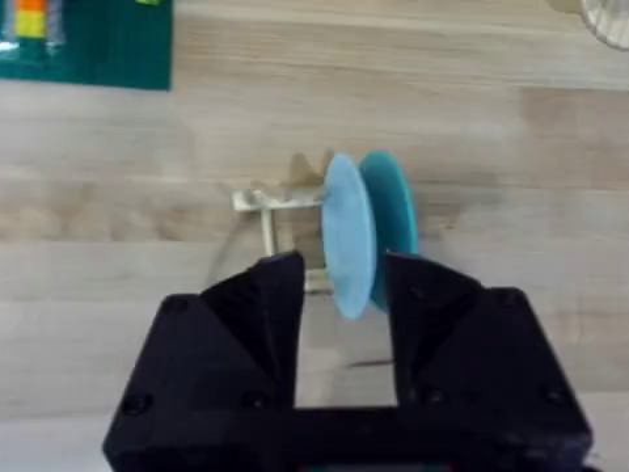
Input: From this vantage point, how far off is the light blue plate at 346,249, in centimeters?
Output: 32.8 centimeters
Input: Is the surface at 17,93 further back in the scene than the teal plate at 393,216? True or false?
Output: true
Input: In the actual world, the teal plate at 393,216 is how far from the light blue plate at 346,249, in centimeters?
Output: 4.5 centimeters
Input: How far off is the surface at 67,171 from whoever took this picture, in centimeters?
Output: 37.6 centimeters
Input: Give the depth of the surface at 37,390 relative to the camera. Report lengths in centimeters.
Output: 37.3 centimeters
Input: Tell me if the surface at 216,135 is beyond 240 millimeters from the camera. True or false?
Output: true
